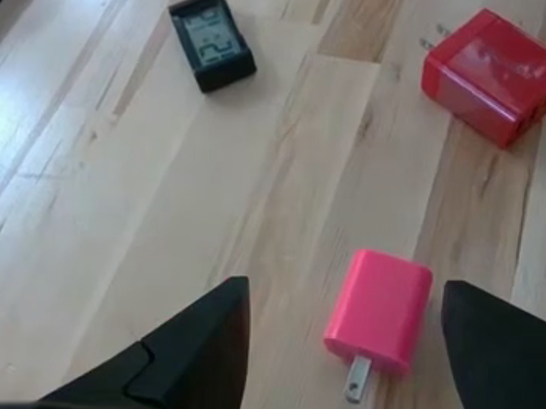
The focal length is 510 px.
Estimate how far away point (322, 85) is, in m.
0.284
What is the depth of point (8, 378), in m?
0.234
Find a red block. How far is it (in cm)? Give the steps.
Position in the image: (502, 76)
Edges: (463, 120), (524, 33)
Size in pixels = sqrt((524 - 463)^2 + (120 - 33)^2) = 106 px
Actual size ≈ 5.1 cm
Depth = focal length * actual size / size in pixels = 510 * 5.1 / 106 = 24.5 cm
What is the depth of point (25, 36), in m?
0.339
